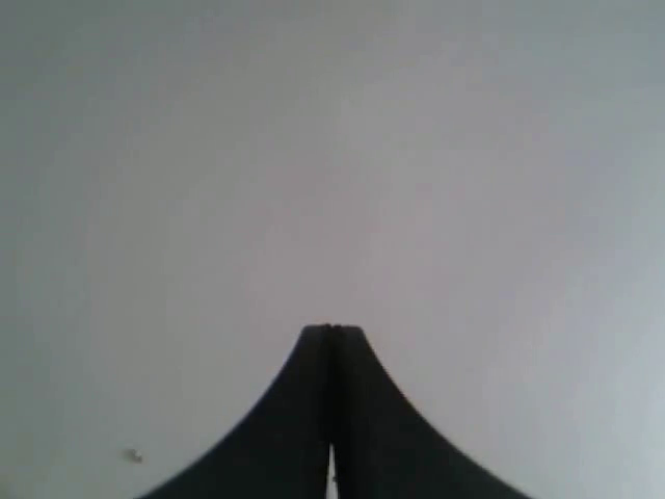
Given the surface at (59, 318) and the surface at (572, 351), the farther one from the lens is the surface at (572, 351).
The surface at (557, 348) lies at roughly 0.685 meters from the camera.
The 3D distance between the surface at (122, 281) and the surface at (557, 348) comes to 0.559 meters.
The photo places the surface at (261, 179) at a depth of 0.631 meters.
From the surface at (59, 318) to the surface at (261, 179) it is 0.276 meters.
The camera sees the surface at (122, 281) at a depth of 0.595 meters.
